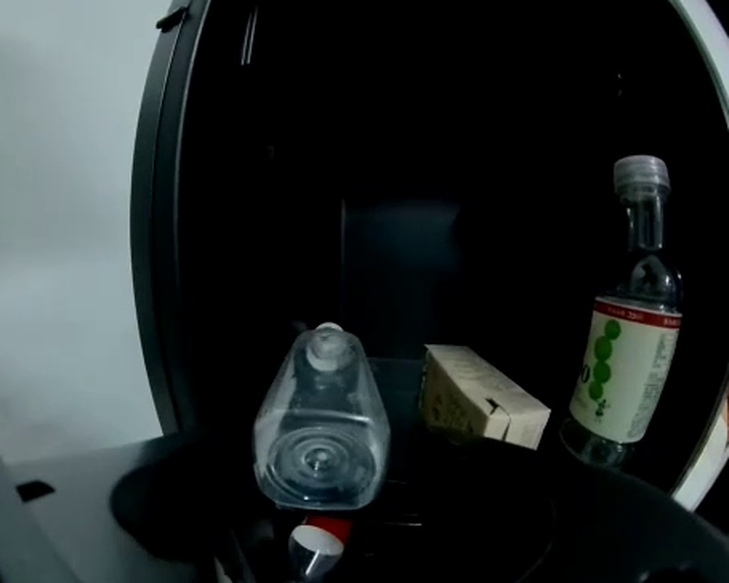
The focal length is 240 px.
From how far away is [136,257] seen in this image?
0.267 ft

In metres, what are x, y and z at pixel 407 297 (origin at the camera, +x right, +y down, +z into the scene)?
(0.067, 0.008, 0.374)

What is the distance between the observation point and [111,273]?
0.925 ft

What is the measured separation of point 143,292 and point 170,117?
8.1cm

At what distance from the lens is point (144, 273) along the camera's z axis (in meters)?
0.082

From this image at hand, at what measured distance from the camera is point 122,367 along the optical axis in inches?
11.56

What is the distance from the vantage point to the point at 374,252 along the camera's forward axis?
0.367 meters

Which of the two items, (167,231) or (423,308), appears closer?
(167,231)

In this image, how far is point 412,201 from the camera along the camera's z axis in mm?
357

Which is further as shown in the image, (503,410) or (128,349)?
(128,349)

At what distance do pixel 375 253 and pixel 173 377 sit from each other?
1.028ft

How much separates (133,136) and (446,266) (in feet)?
2.007

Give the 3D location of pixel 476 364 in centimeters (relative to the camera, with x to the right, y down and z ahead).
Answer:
(7.6, 4.8, 15.4)

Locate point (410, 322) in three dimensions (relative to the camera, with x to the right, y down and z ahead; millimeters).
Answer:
(73, 48, 378)

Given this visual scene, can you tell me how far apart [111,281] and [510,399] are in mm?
541

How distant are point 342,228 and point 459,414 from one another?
0.304 meters

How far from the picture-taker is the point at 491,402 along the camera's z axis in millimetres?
114

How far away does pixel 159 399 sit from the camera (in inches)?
3.66

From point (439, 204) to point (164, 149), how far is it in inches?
13.79

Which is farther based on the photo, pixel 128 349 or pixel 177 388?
pixel 128 349

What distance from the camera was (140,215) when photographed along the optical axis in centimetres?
7.8
